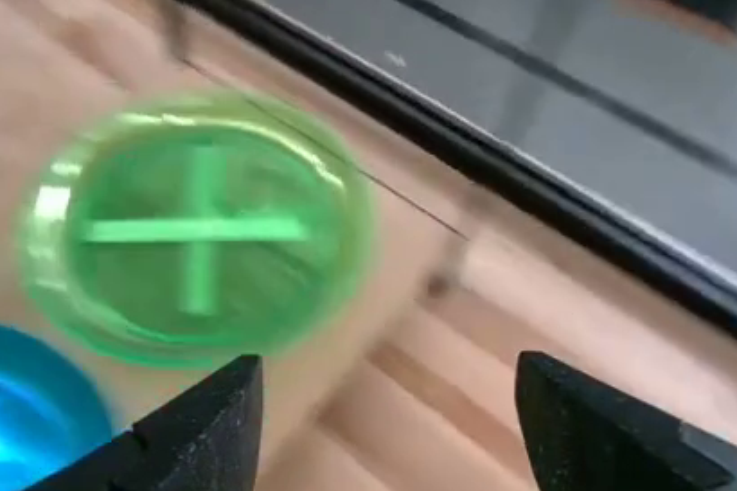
Teleop here, how wide is the tabletop green plate at (196, 234) so I can set the jaws? Measure in cm. Tell me briefly.
=> I'd estimate 15.8 centimeters.
